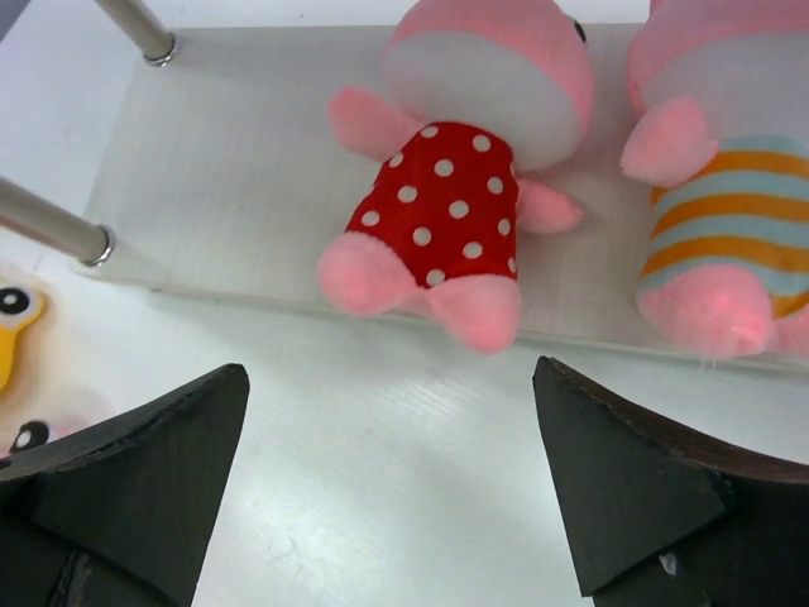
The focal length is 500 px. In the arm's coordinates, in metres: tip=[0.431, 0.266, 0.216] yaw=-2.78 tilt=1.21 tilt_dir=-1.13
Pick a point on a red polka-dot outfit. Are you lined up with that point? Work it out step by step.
Red polka-dot outfit: pixel (439, 205)
Spot straight below the gripper: (457, 428)
Offset right in the image ≈ 0.011 m (as if seen from straight overhead; perspective puts the point's pixel left of the landing spot)
Offset up in the image ≈ 0.082 m
Image right, in the arm's axes = (cos(yaw), sin(yaw)) = (cos(-2.78), sin(-2.78)) = (-0.935, -0.354)
Image up, in the arm's axes = (-sin(yaw), cos(yaw)) = (0.354, -0.935)
Move = offset right · image right + offset up · image up = 0.011 · (-0.935, -0.354) + 0.082 · (0.354, -0.935) = (0.019, -0.081) m
Target = tip + move = (0.431, 0.266) + (0.019, -0.081) = (0.450, 0.185) m
Length of the move = √(0.019² + (-0.081)²) = 0.083 m
Lined up (within 0.02 m)? 0.083 ≥ 0.02, so no
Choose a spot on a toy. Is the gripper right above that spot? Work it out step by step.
Toy: pixel (717, 142)
Spot straight below the gripper: (457, 428)
Offset right in the image ≈ 0.120 m
Offset up in the image ≈ 0.090 m
Image right, in the arm's axes = (cos(yaw), sin(yaw)) = (cos(-2.78), sin(-2.78)) = (-0.935, -0.354)
Image up, in the arm's axes = (-sin(yaw), cos(yaw)) = (0.354, -0.935)
Move = offset right · image right + offset up · image up = 0.120 · (-0.935, -0.354) + 0.090 · (0.354, -0.935) = (-0.080, -0.127) m
Target = tip + move = (0.431, 0.266) + (-0.080, -0.127) = (0.351, 0.139) m
Length of the move = √((-0.080)² + (-0.127)²) = 0.150 m
Lined up (within 0.02 m)? 0.150 ≥ 0.02, so no
